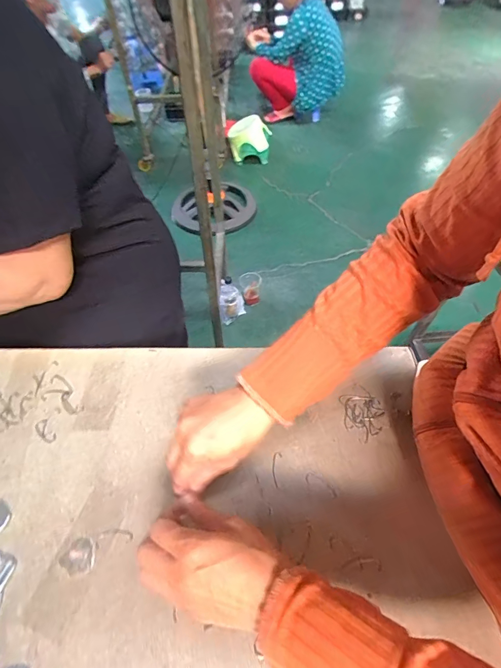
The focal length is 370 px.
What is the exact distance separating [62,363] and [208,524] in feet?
1.044

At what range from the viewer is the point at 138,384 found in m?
0.486

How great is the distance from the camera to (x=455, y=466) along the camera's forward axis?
0.314 meters

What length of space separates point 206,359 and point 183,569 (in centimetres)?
27.6

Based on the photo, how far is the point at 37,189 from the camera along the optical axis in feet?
1.481

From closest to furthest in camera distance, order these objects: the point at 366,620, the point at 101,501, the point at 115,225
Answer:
the point at 366,620 → the point at 101,501 → the point at 115,225

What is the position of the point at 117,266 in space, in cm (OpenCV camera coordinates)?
(-21.0, -10.6, 58.0)

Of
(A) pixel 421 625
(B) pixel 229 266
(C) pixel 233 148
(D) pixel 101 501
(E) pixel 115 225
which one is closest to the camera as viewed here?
(A) pixel 421 625

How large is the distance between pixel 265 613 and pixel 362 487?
0.620ft

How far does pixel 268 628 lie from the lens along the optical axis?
0.786ft

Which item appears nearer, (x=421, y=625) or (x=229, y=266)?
(x=421, y=625)

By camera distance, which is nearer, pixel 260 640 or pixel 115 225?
pixel 260 640

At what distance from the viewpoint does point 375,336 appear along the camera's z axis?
1.094ft

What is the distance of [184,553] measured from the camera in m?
0.270

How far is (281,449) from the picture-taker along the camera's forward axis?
428 mm

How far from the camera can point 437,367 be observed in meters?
0.370

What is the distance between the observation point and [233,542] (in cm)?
27.4

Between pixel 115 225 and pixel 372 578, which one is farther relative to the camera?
pixel 115 225

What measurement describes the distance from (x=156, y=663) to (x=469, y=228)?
1.437 feet

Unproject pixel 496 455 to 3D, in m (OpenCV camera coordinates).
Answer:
(0.156, 0.078, 0.234)

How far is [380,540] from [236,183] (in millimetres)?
2311

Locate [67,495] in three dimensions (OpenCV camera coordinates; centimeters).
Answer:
(-20.0, 17.7, 40.2)

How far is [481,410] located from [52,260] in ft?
1.565
